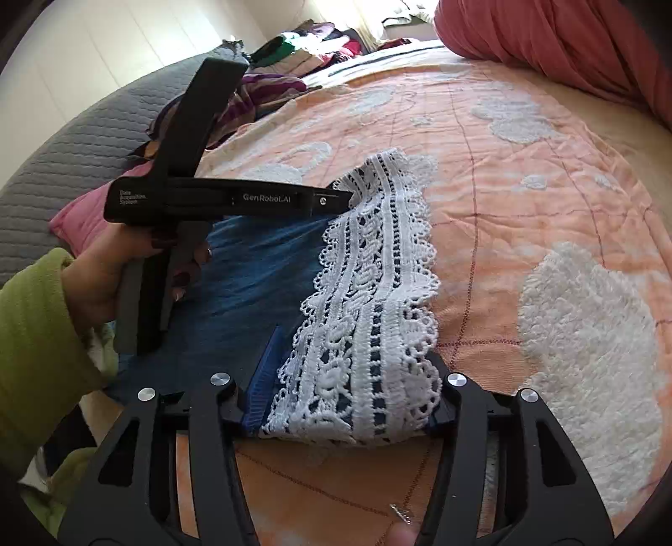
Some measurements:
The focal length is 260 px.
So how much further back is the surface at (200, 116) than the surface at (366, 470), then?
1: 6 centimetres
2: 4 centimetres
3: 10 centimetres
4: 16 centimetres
2
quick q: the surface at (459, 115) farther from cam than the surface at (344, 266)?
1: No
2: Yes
2
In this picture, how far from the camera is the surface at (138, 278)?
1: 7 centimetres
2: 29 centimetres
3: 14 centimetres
3
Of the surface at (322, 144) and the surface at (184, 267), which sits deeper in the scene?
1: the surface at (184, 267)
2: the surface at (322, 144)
2
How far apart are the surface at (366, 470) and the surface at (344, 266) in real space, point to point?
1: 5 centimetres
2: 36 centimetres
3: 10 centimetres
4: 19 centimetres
3
